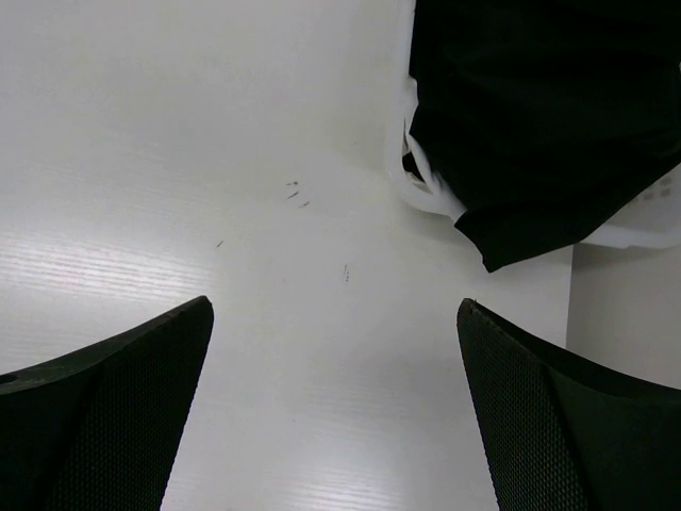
**If only the right half of the picture were blacked out, would the black skirt be mostly blacked out too?**
yes

**Would the black skirt be cut away before the middle if you cropped the photo bit by bit from its right side?**
yes

